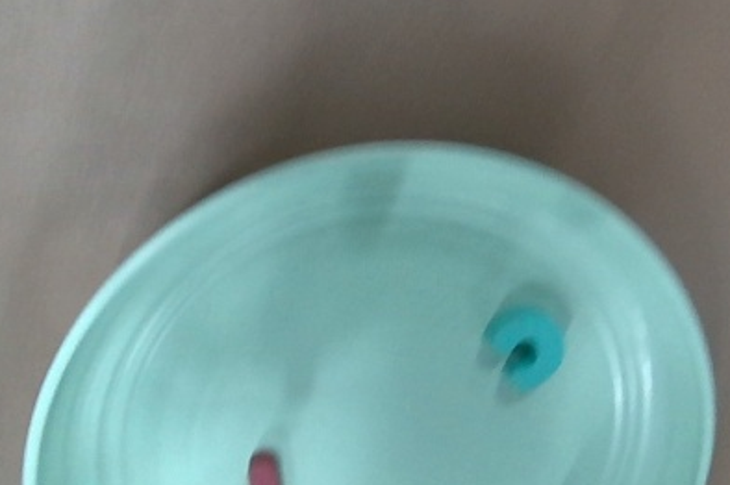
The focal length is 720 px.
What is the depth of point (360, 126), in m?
0.199
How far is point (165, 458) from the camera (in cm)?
20.6
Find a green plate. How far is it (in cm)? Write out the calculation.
Location: (304, 317)
Edge pixels: (34, 422), (712, 422)
Apparent span = 712 - 34 = 678 px
Real span: about 19.0 cm
Distance = focal length * real span / apparent span = 720 * 19.0 / 678 = 20.2 cm
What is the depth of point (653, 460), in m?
0.229
